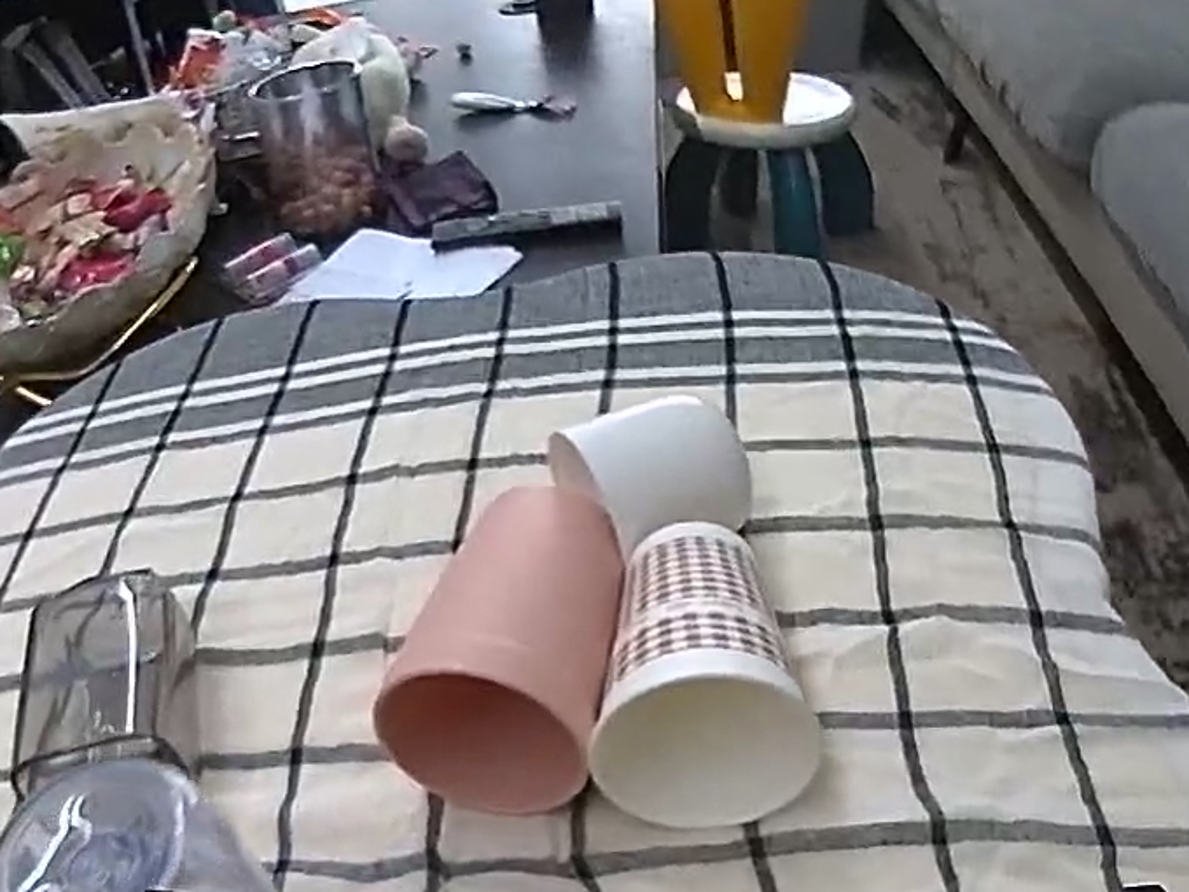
If something is placed just left of the patterned paper cup at (x=707, y=691) in the picture, is it on the side of the patterned paper cup at (x=707, y=691) that faces the pink cup at (x=506, y=648)?
Answer: yes
From the camera's view, would pushing the pink cup at (x=506, y=648) on its left side make it slide toward the patterned paper cup at (x=707, y=691)?
Answer: yes
